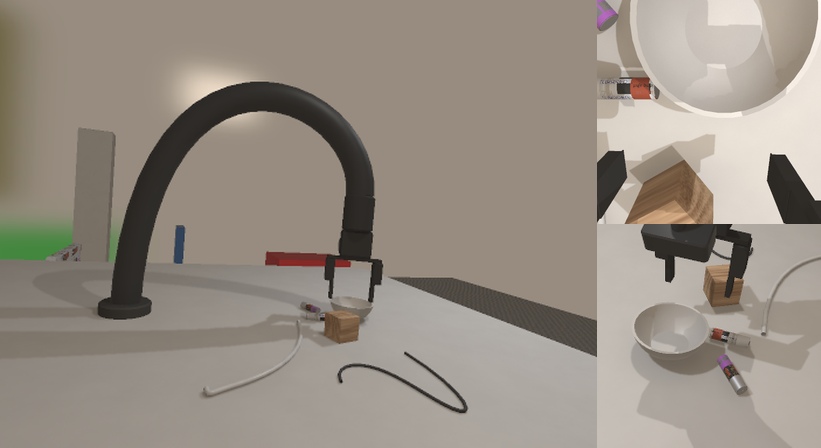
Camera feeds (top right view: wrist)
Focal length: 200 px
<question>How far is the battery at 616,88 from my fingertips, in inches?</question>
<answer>approximately 2.8 in</answer>
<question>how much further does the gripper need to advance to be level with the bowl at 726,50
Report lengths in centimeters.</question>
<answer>approximately 4.6 cm</answer>
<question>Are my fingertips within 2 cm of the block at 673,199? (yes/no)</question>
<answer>no</answer>
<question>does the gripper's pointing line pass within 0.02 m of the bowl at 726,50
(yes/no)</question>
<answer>no</answer>
